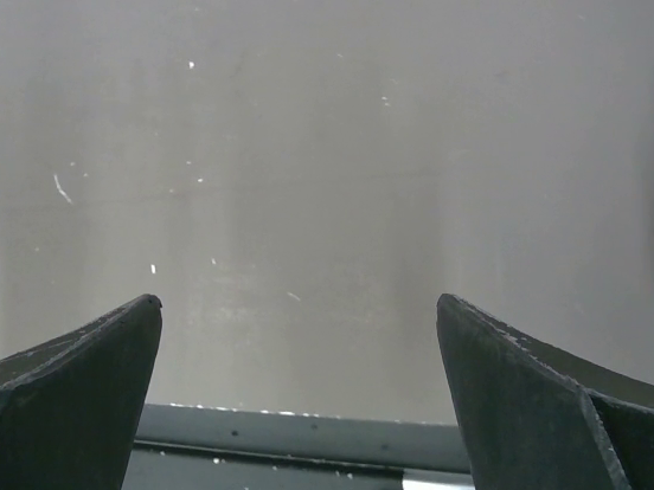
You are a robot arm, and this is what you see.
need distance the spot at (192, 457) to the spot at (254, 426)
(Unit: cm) 6.3 centimeters
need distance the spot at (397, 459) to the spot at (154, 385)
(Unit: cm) 21.3 centimeters
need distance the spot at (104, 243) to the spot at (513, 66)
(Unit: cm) 37.4 centimeters
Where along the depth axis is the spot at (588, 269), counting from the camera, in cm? 30.9 centimeters
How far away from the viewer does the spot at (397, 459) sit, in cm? 34.3 centimeters
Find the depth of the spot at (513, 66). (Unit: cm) 33.0 centimeters
